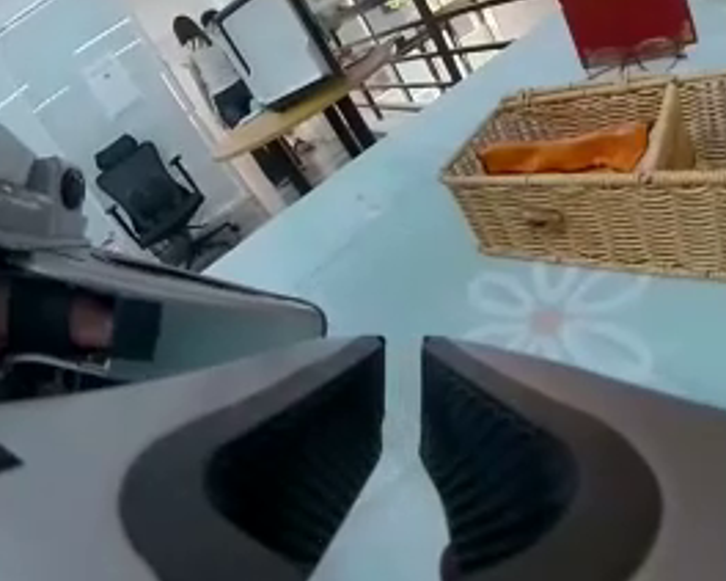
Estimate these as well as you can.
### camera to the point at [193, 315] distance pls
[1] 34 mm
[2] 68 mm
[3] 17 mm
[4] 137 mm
4

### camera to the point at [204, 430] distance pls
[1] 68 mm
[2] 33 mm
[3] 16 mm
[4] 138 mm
1

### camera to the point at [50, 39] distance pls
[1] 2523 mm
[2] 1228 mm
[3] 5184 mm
1

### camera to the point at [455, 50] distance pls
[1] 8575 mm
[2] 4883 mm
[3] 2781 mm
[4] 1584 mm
4

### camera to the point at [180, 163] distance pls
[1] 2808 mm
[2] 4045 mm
1

